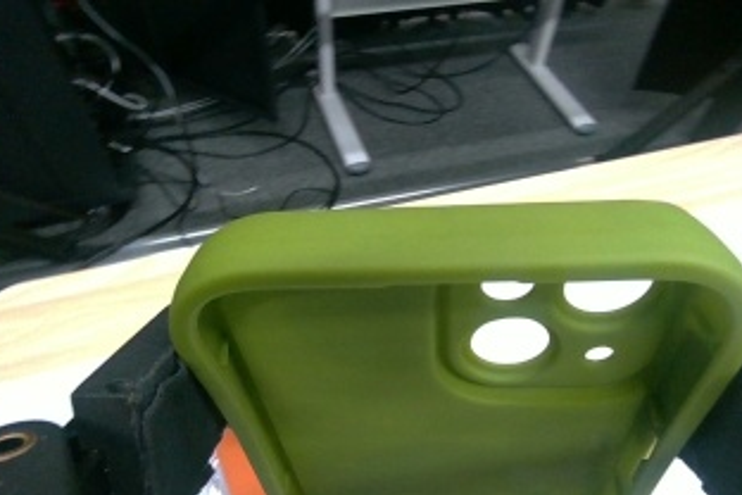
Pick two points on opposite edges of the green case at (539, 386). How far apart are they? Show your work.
True size ≈ 7.3 cm
Edge pixels: (214, 397), (725, 381)
Apparent size = √((725 − 214)² + (397 − 381)²) = 511 px
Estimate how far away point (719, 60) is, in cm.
136.7
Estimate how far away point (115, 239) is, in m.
1.283
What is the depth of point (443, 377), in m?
0.083
